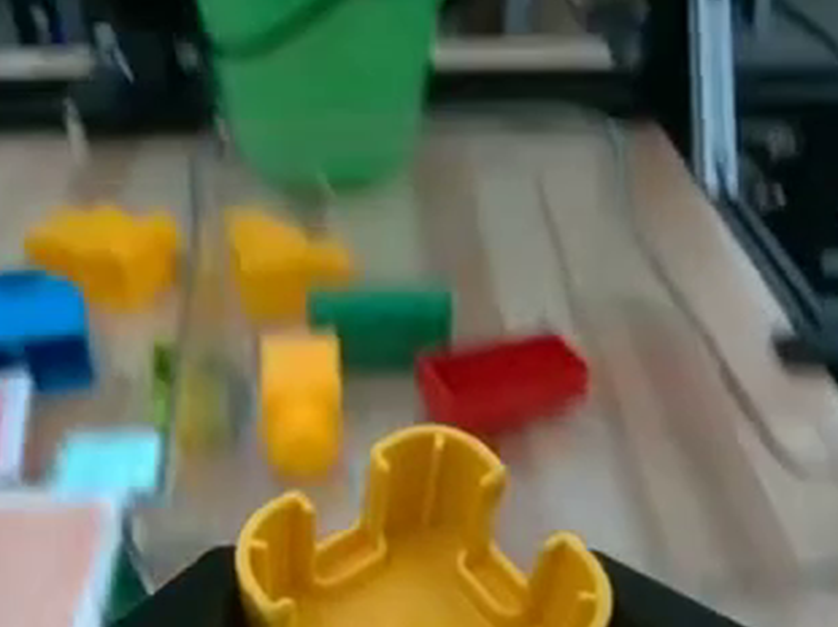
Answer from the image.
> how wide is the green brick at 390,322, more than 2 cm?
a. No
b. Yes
b.
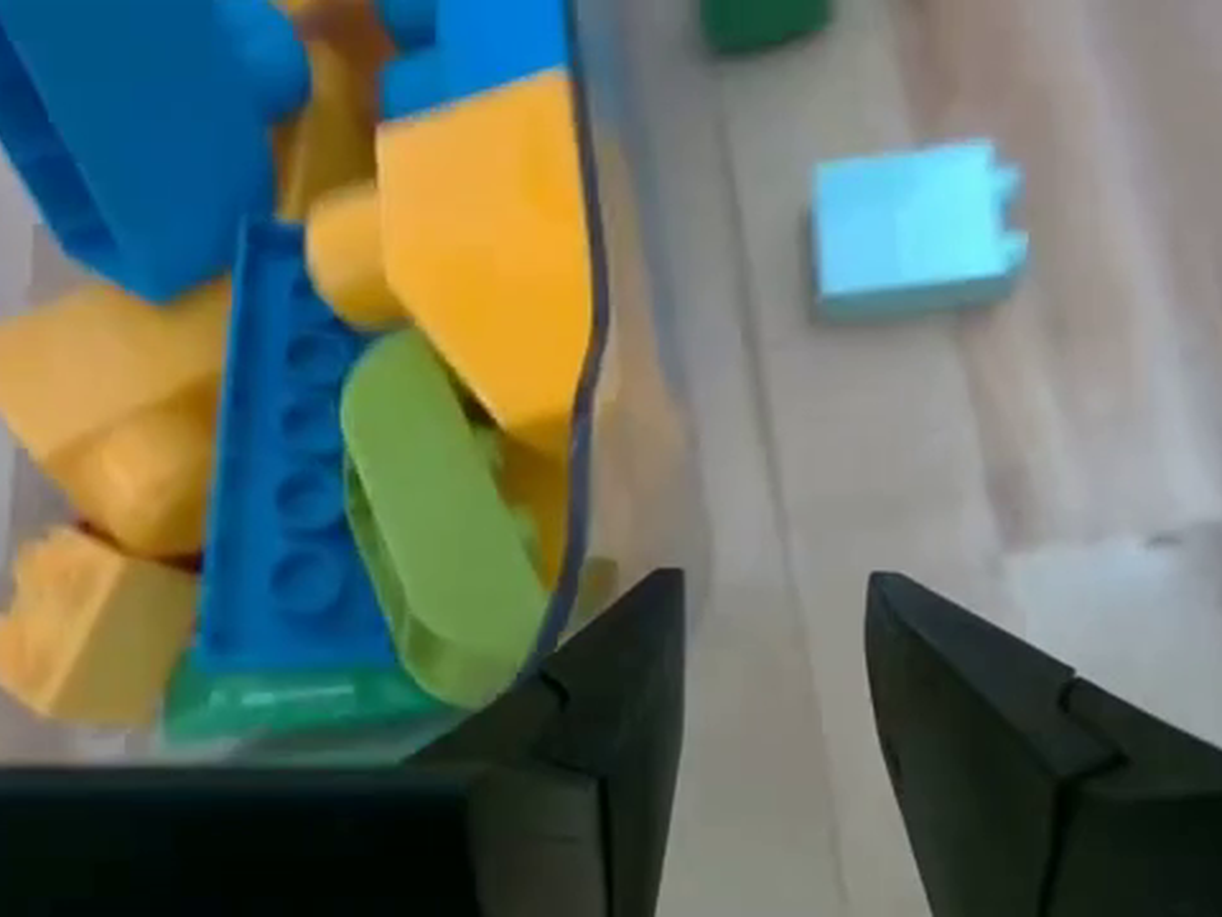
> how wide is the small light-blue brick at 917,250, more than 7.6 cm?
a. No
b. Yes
a.
